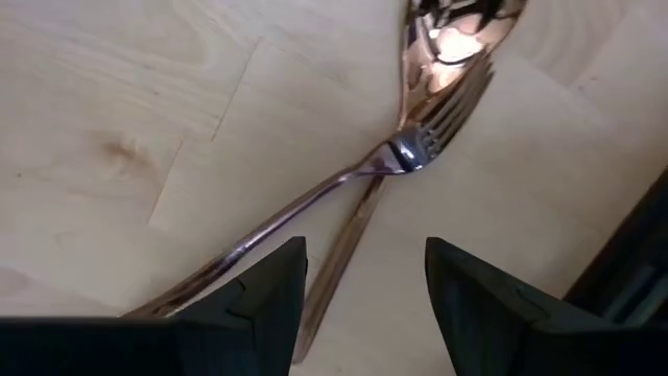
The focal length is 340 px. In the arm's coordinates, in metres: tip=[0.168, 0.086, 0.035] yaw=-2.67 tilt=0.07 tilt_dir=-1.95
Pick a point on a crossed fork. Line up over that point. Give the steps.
Crossed fork: pixel (391, 158)
Where the gripper would land: (353, 200)
Error right in the image ≈ 0.016 m
Error up in the image ≈ 0.020 m
Image right, in the arm's axes = (cos(yaw), sin(yaw)) = (cos(-2.67), sin(-2.67)) = (-0.891, -0.454)
Image up, in the arm's axes = (-sin(yaw), cos(yaw)) = (0.454, -0.891)
Move = error right × image right + error up × image up = 0.016 × (-0.891, -0.454) + 0.020 × (0.454, -0.891) = (-0.005, -0.025) m
Goal = tip + move = (0.168, 0.086) + (-0.005, -0.025) = (0.163, 0.061) m
Length of the move = √((-0.005)² + (-0.025)²) = 0.025 m
Lined up before moving (within 0.02 m)? 0.025 ≥ 0.02, so no
